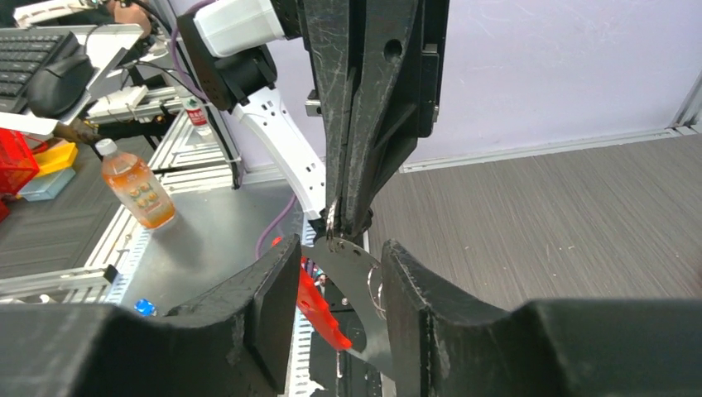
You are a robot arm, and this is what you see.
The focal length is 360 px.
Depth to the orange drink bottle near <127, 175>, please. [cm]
Around 67.6cm.
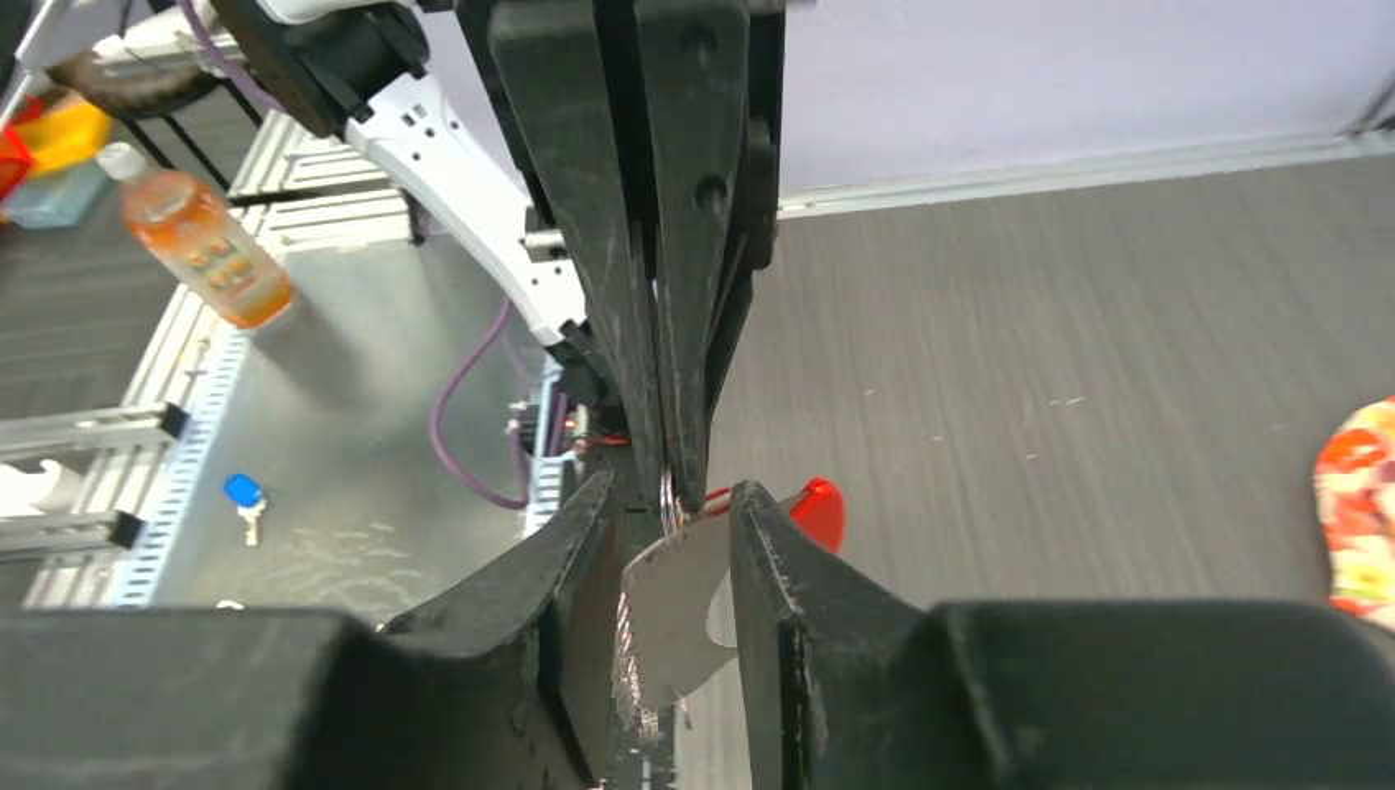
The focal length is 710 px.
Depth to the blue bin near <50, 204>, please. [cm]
Around 223.4cm.
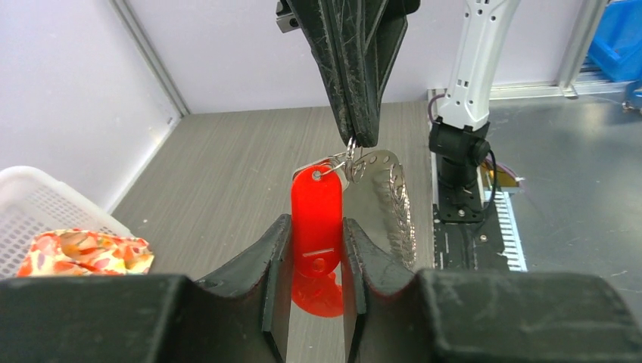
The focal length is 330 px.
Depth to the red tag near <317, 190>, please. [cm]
Around 13.1cm.
